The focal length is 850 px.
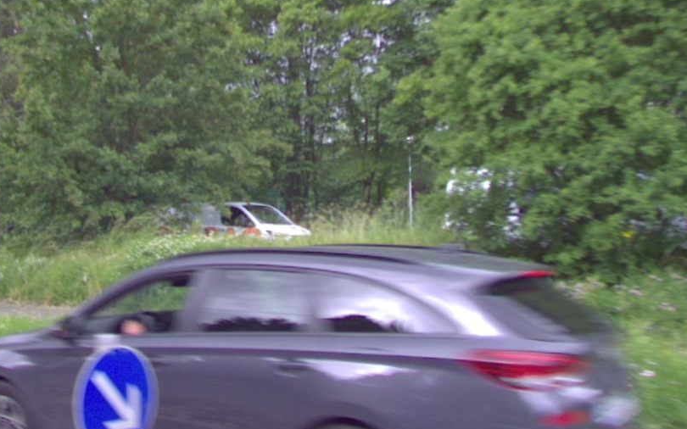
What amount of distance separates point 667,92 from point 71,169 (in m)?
12.4

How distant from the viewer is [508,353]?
378 centimetres

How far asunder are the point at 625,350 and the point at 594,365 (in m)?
0.12

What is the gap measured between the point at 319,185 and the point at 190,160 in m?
12.8

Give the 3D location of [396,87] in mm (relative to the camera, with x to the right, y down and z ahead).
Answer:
(1662, -4251, 30662)

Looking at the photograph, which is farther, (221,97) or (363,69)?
(363,69)

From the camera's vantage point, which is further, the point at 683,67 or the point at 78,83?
the point at 78,83

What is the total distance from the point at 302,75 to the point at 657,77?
72.5 feet

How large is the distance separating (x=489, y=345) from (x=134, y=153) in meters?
17.6

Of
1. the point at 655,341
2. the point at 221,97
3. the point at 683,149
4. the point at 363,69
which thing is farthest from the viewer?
the point at 363,69

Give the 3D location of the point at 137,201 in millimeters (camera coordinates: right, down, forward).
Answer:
(-4938, -318, 19918)

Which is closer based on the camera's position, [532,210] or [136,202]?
[532,210]

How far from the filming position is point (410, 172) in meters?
31.9

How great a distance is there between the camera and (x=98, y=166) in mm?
19796

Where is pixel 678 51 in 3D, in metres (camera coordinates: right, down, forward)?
(4.25, -2.07, 12.48)

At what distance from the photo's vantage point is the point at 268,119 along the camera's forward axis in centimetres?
3518

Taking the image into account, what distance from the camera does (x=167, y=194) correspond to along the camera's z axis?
21.7 metres

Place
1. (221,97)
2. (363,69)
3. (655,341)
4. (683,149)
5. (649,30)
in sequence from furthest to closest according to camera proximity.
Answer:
(363,69) > (221,97) > (649,30) > (683,149) > (655,341)

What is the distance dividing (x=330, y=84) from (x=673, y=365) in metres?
27.4

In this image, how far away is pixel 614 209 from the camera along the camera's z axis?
12732 mm

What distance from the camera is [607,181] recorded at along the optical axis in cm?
1210

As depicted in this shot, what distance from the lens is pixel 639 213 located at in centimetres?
1177

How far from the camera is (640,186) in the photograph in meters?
11.9
